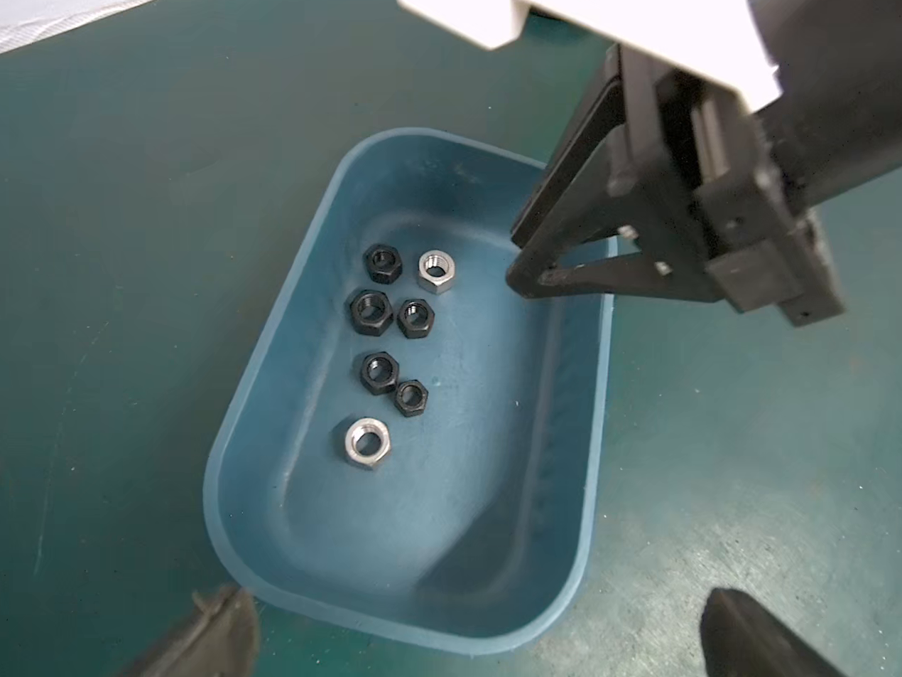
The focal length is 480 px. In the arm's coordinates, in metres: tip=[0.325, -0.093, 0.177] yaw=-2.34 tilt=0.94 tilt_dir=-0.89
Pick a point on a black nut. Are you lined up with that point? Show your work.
Black nut: at (380, 369)
Going straight down, the gripper lands at: (430, 606)
Offset right in the image ≈ -0.034 m
Offset up in the image ≈ 0.117 m
Image right, in the arm's axes = (cos(yaw), sin(yaw)) = (cos(-2.34), sin(-2.34)) = (-0.696, -0.718)
Image up, in the arm's axes = (-sin(yaw), cos(yaw)) = (0.718, -0.696)
Move = offset right × image right + offset up × image up = -0.034 × (-0.696, -0.718) + 0.117 × (0.718, -0.696) = (0.108, -0.057) m
Goal = tip + move = (0.325, -0.093) + (0.108, -0.057) = (0.433, -0.150) m
Distance to move = √(0.108² + (-0.057)²) = 0.122 m
Lined up (within 0.02 m)? 0.122 ≥ 0.02, so no
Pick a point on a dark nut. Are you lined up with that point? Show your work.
Dark nut: at (370, 307)
Going straight down, the gripper lands at: (430, 606)
Offset right in the image ≈ -0.043 m
Offset up in the image ≈ 0.154 m
Image right, in the arm's axes = (cos(yaw), sin(yaw)) = (cos(-2.34), sin(-2.34)) = (-0.696, -0.718)
Image up, in the arm's axes = (-sin(yaw), cos(yaw)) = (0.718, -0.696)
Move = offset right × image right + offset up × image up = -0.043 × (-0.696, -0.718) + 0.154 × (0.718, -0.696) = (0.140, -0.076) m
Goal = tip + move = (0.325, -0.093) + (0.140, -0.076) = (0.465, -0.169) m
Distance to move = √(0.140² + (-0.076)²) = 0.159 m
Lined up (within 0.02 m)? 0.159 ≥ 0.02, so no
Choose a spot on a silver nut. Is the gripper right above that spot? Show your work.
Silver nut: at (437, 274)
Going straight down, the gripper lands at: (430, 606)
Offset right in the image ≈ -0.003 m
Offset up in the image ≈ 0.183 m
Image right, in the arm's axes = (cos(yaw), sin(yaw)) = (cos(-2.34), sin(-2.34)) = (-0.696, -0.718)
Image up, in the arm's axes = (-sin(yaw), cos(yaw)) = (0.718, -0.696)
Move = offset right × image right + offset up × image up = -0.003 × (-0.696, -0.718) + 0.183 × (0.718, -0.696) = (0.133, -0.125) m
Goal = tip + move = (0.325, -0.093) + (0.133, -0.125) = (0.458, -0.218) m
Distance to move = √(0.133² + (-0.125)²) = 0.183 m
Lined up (within 0.02 m)? 0.183 ≥ 0.02, so no
